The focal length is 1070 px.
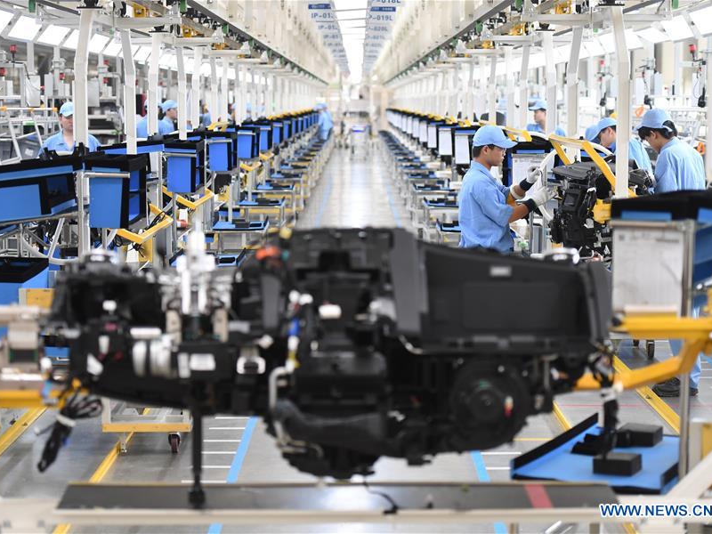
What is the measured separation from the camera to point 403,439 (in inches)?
121

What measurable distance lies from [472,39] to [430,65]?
6.68 m

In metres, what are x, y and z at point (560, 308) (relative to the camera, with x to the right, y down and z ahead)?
(0.58, 0.12, 3.08)

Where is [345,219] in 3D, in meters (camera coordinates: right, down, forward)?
(-0.15, -0.70, 15.66)

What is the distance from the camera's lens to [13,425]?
578 cm

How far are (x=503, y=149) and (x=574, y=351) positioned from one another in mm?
3789

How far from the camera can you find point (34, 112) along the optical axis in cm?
1642

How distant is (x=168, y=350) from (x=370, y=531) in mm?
1871

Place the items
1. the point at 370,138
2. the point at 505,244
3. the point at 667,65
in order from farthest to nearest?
the point at 370,138 > the point at 667,65 > the point at 505,244

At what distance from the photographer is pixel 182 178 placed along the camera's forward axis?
840cm

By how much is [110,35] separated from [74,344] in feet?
49.5

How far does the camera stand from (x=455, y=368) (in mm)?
3134

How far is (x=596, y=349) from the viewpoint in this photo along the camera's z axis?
10.1 feet

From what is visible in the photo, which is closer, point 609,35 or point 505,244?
point 505,244

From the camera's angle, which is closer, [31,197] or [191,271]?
[191,271]

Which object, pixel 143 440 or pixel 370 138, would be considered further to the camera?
pixel 370 138

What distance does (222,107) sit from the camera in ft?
50.1

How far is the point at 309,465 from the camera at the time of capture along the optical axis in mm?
3115

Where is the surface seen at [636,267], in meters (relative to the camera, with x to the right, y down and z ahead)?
(0.90, 0.00, 3.45)

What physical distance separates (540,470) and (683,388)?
56 centimetres

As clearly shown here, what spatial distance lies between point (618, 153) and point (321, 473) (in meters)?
3.14

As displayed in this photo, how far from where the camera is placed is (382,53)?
41021 millimetres

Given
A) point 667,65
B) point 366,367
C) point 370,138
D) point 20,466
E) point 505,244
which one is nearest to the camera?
point 366,367
